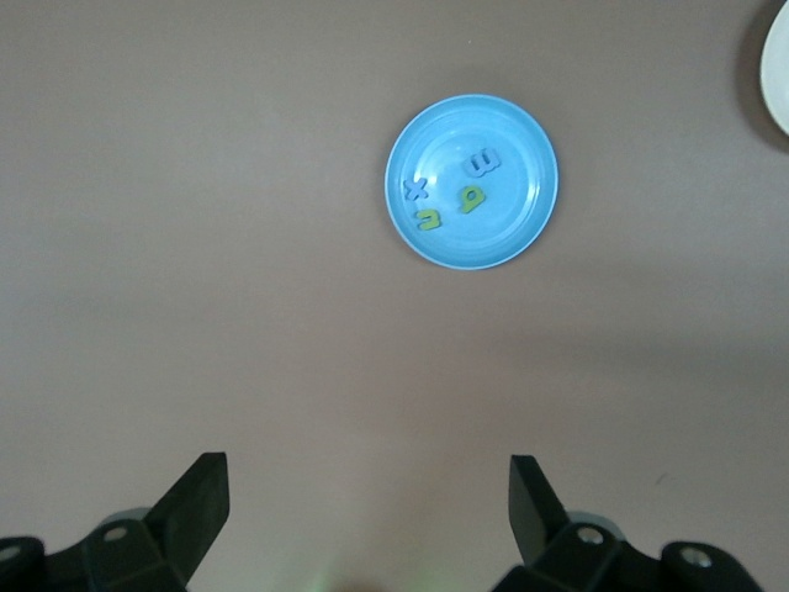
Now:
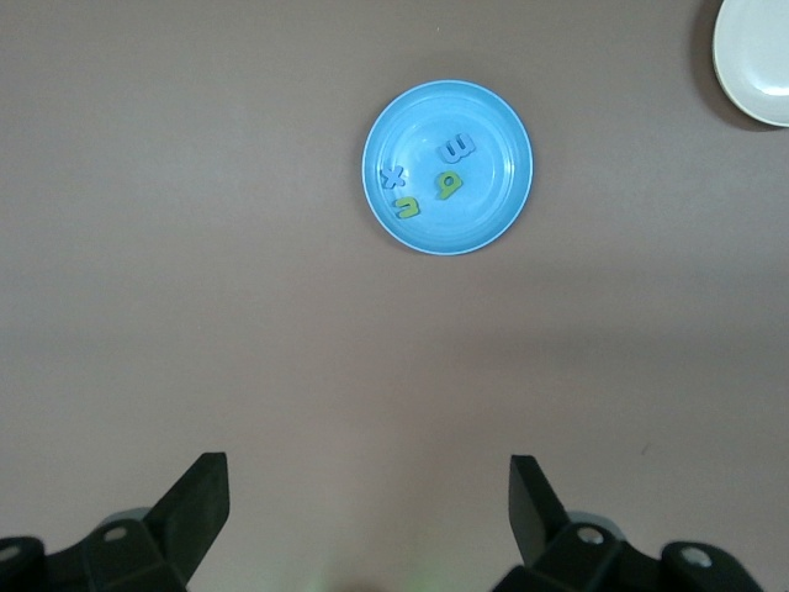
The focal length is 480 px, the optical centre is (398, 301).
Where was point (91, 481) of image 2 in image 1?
[117, 461]
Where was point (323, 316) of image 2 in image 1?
[341, 321]
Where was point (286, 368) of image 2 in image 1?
[302, 369]
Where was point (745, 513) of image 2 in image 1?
[766, 557]
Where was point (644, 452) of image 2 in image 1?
[658, 482]
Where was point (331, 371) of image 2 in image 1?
[345, 376]
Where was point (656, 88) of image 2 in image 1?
[695, 108]
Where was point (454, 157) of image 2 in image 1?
[478, 171]
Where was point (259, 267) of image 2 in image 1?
[282, 269]
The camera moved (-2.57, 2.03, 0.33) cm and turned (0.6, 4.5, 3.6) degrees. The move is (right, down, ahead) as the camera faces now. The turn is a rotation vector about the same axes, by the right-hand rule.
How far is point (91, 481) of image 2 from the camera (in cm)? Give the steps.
In image 1: (117, 461)
Lens distortion: small
Without the rotation = (117, 461) rotated by (-0.6, -4.5, -3.6) degrees = (74, 494)
Parallax in x = 74 - 91 = -17 px
Pixels from centre = 74 - 398 = -324 px
Depth = (focal length × move right - pixels from centre × move ahead) / parallax = (480 × (-2.57) - (-324) × 0.33) / (-17) = (-1233.6 - (-106.92)) / (-17) = -1126.68 / (-17) = 66.3 cm
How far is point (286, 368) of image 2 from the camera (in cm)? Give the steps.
In image 1: (302, 369)
Lens distortion: small
Without the rotation = (302, 369) rotated by (-0.6, -4.5, -3.6) degrees = (267, 383)
Parallax in x = 267 - 286 = -19 px
Pixels from centre = 267 - 398 = -131 px
Depth = (focal length × move right - pixels from centre × move ahead) / parallax = (480 × (-2.57) - (-131) × 0.33) / (-19) = (-1233.6 - (-43.23)) / (-19) = -1190.37 / (-19) = 62.7 cm
